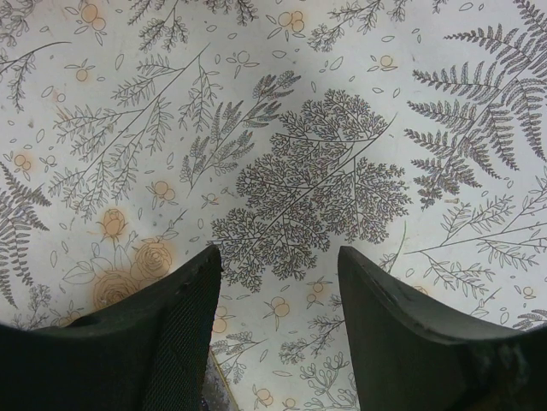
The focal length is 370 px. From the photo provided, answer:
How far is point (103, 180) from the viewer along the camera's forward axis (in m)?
0.27

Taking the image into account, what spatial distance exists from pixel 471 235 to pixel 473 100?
3.49 inches

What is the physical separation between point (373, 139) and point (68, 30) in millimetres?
226

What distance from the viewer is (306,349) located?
262 millimetres

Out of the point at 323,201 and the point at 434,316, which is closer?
the point at 434,316

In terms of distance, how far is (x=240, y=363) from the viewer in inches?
10.57

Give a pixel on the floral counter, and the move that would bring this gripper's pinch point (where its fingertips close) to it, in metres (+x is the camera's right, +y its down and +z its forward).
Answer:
(318, 128), offset (0.028, -0.071, 0.100)

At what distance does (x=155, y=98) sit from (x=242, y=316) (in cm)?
16.5

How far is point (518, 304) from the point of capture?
24.3cm

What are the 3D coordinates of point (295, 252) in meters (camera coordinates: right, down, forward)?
(0.015, 0.033, 0.258)

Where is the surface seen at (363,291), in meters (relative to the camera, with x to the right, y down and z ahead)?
(0.026, 0.024, 0.104)

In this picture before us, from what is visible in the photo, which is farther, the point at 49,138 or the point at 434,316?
the point at 49,138

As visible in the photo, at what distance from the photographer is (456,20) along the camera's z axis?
0.23 metres

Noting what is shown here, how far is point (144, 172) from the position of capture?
0.27 m

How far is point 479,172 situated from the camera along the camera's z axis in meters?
0.24

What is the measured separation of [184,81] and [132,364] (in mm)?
228

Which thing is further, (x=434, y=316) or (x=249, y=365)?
(x=249, y=365)

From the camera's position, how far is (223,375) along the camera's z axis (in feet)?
0.89
